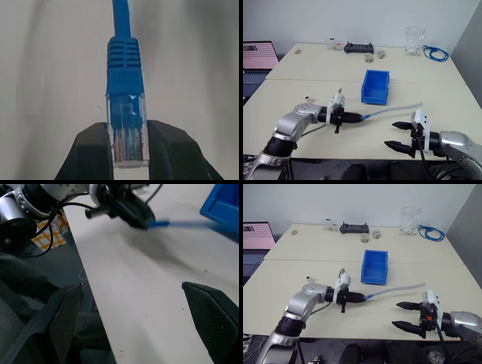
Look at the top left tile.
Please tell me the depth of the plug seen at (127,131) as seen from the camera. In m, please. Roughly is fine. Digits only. 0.10
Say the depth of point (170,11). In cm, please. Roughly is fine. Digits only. 33
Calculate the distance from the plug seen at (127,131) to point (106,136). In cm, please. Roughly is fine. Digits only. 1
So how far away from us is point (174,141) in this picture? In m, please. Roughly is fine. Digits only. 0.08
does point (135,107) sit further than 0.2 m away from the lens No.
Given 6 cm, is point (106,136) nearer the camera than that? No.
